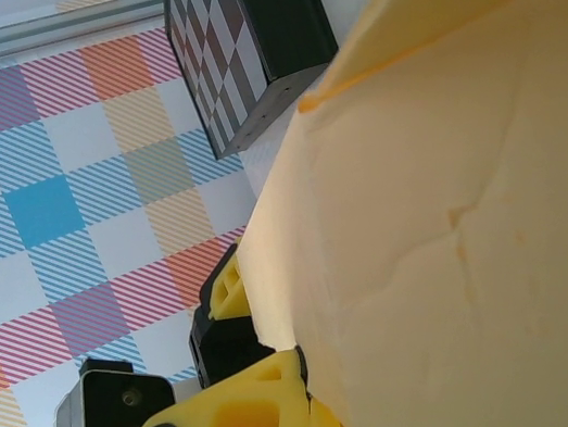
the spot at (x=230, y=142) depth from viewpoint	44 centimetres
the spot at (x=100, y=135) depth value	67 centimetres
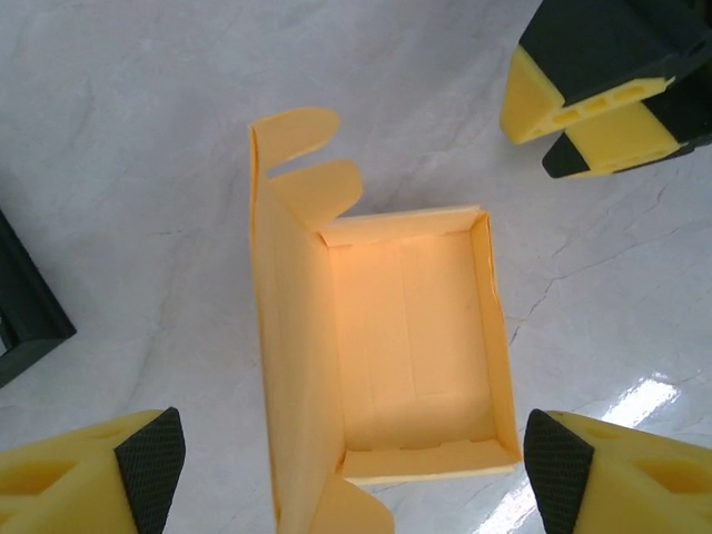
the spot at (x=112, y=38) depth from viewpoint	34 centimetres
the spot at (x=45, y=155) depth value	33 centimetres
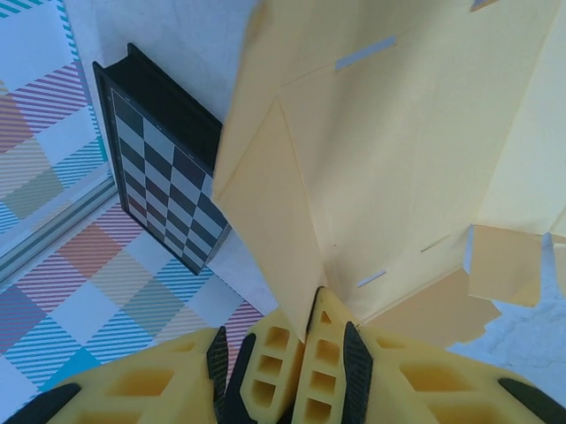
the spot at (x=466, y=386) depth from viewpoint	6 centimetres
the spot at (x=192, y=219) depth value	43 centimetres
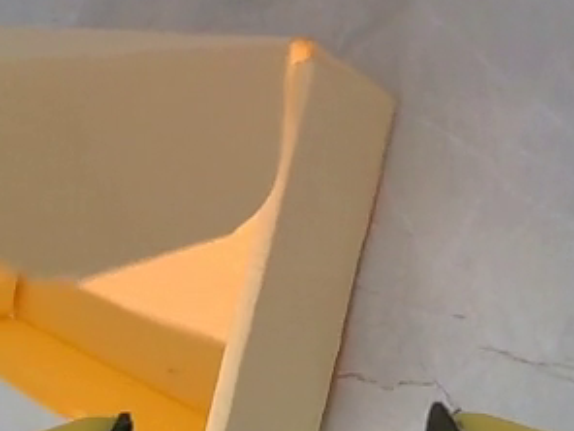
the spot at (x=189, y=82) depth from viewpoint	14 centimetres
the spot at (x=30, y=334) depth value	28 centimetres
